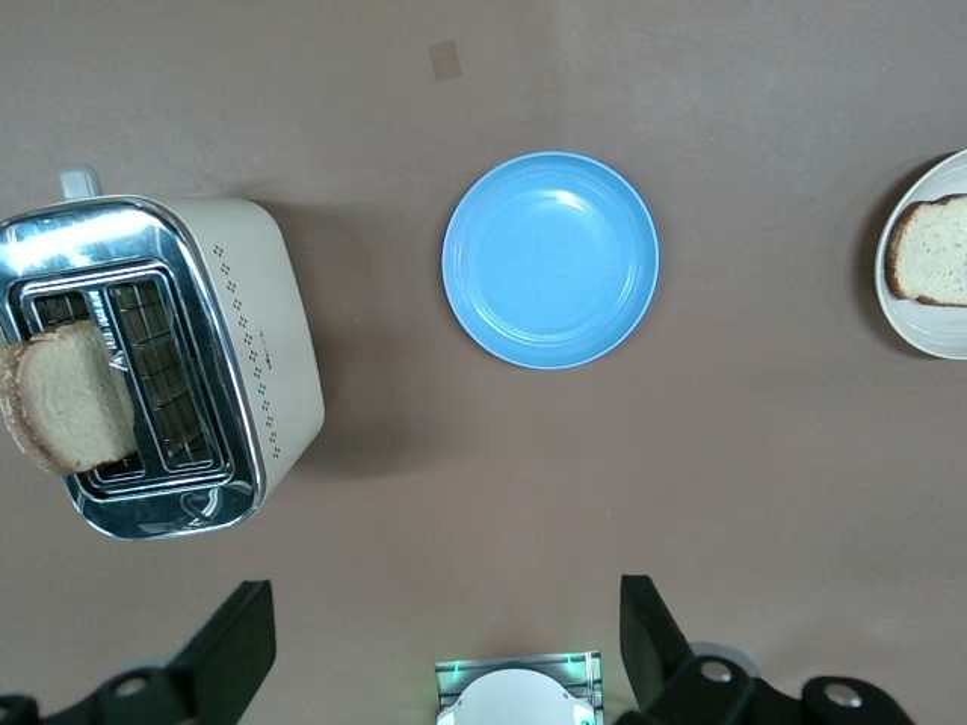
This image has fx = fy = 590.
**Question:** How far forward until the jaws are level with the bread at column 65, row 401? In inches, please.
**Answer:** 8.9

**Question:** Would you say the end effector should go up or down, in its camera view, to point directly at the bread at column 65, row 401?
**Answer:** up

**Question:** sideways + vertical offset from gripper axis to the toaster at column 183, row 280
In inches, please. Count right and down as positive.
**Answer:** -7.6, -4.0

**Question:** Checking alignment with the blue plate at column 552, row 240: does the arm go left or right?
**Answer:** right

